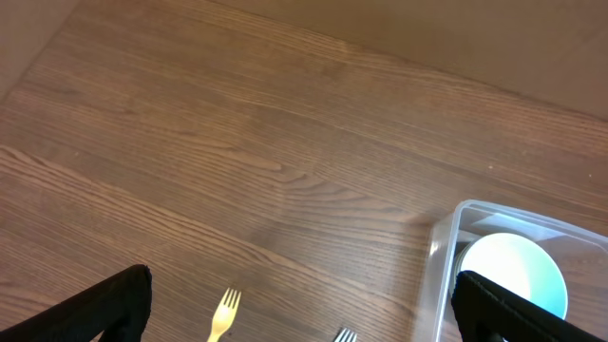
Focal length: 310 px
Left/right offset of the fork at 224,313 with respect to the end effector (cm)?
10.5 to the left

Please say if the container at 575,246 is on the left or right of the tool.
right

From the gripper's perspective, how far above or below its aim is the fork at 224,313 (cm)?
26.8 down

